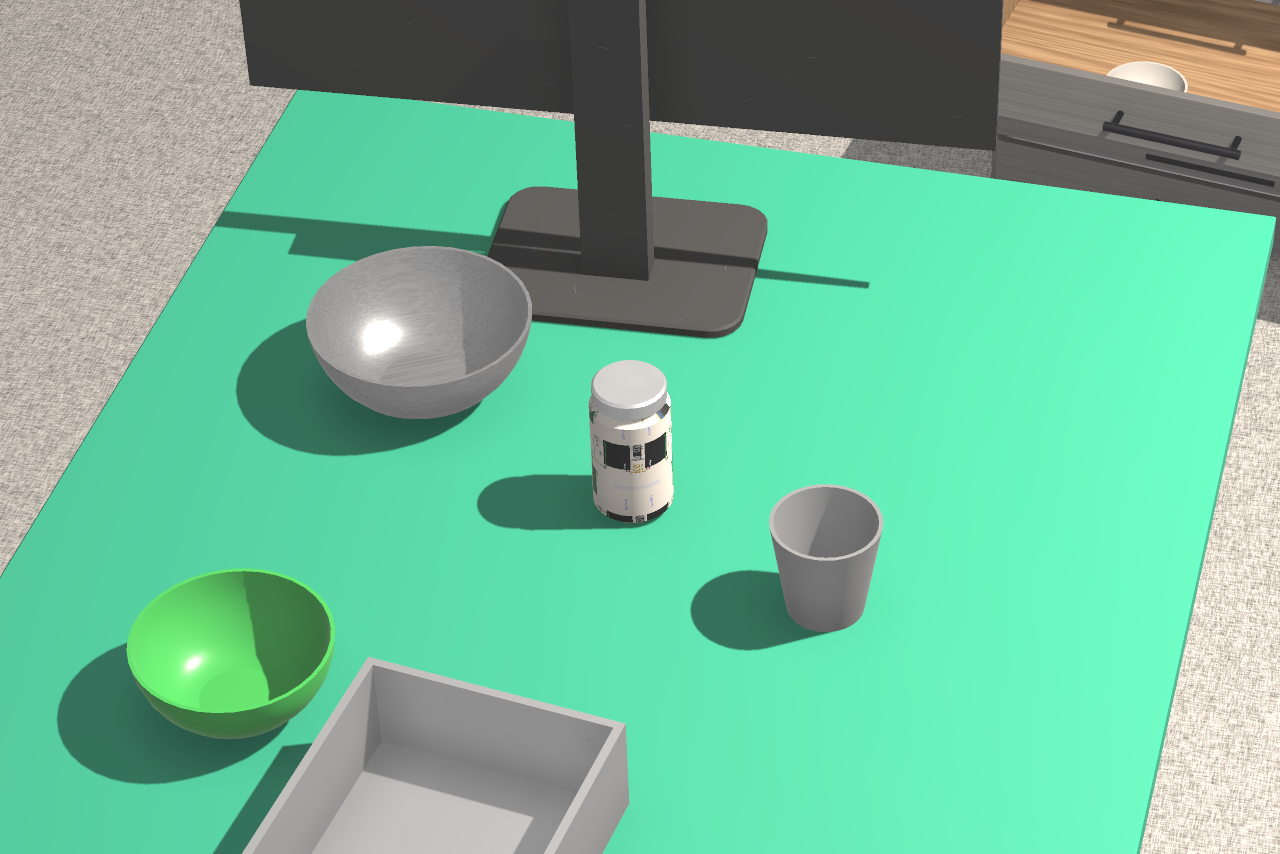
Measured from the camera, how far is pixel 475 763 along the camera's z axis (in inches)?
91.98

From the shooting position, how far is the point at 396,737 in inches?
92.55

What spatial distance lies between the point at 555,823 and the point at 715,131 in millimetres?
2148

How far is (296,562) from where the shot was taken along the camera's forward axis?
2508 mm

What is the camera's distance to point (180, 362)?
2691 millimetres

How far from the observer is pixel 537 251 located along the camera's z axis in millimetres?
2772

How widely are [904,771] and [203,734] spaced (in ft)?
1.59

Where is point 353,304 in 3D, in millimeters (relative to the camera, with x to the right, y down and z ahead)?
(-226, -97, 2675)

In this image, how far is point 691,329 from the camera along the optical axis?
8.829ft

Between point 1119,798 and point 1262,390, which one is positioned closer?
point 1119,798

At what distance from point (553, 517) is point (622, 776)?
31.0 centimetres

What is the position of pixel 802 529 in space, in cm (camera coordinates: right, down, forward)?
(11.7, 7.4, 244.6)

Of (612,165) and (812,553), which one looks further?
(612,165)

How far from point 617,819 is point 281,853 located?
0.755 ft

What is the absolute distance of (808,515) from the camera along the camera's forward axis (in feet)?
8.01

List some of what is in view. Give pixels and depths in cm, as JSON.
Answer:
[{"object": "cup", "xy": [825, 553], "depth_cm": 246.2}, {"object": "jar", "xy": [631, 441], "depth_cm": 247.0}]

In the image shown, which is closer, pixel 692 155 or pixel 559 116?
pixel 692 155

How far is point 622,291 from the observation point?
2728mm
